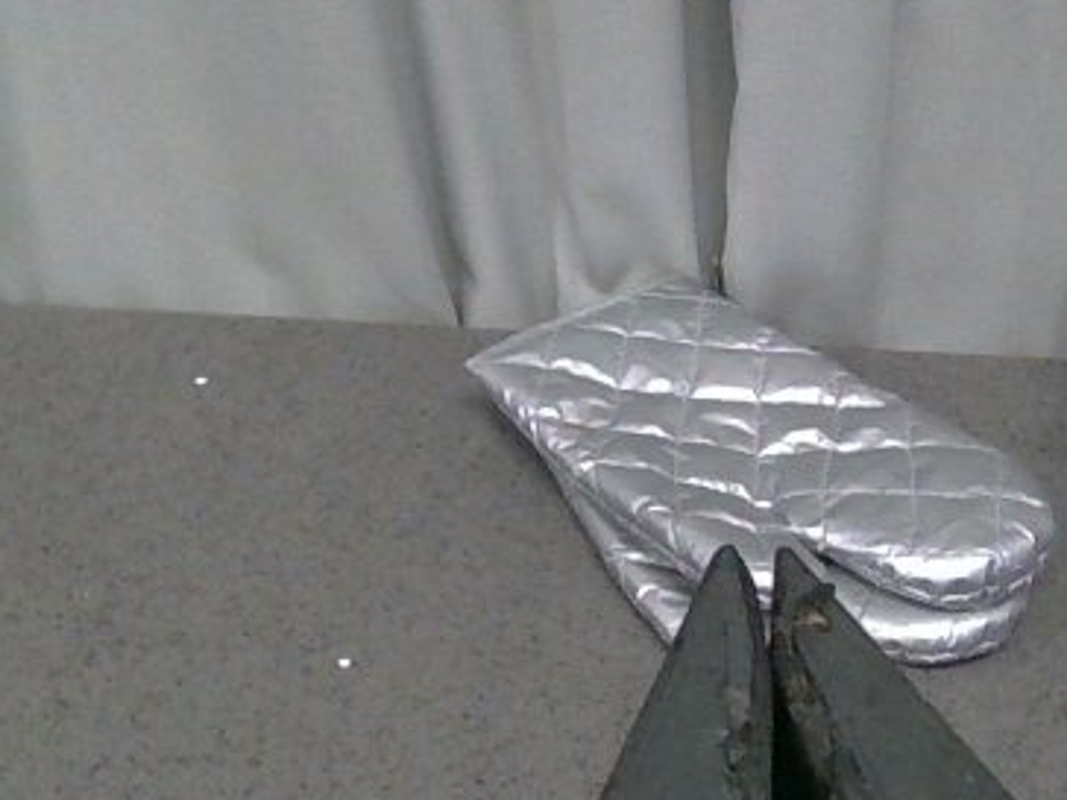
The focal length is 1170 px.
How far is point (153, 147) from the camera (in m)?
0.637
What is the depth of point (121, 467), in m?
0.569
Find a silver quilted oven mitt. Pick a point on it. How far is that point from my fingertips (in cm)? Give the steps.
Where the fingertips would meet: at (745, 584), depth ≈ 10.2 cm
Silver quilted oven mitt: at (690, 429), depth ≈ 55.6 cm
Forward = object depth - fingertip depth = 55.6 - 10.2 = 45.4 cm
Right of the fingertips ≈ 2.0 cm
Down from the fingertips ≈ 0.9 cm
Total distance = √(forward² + right² + down²) = √(45.4² + 2.0² + 0.9²) = 45.5 cm
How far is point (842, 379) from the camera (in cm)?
57.9
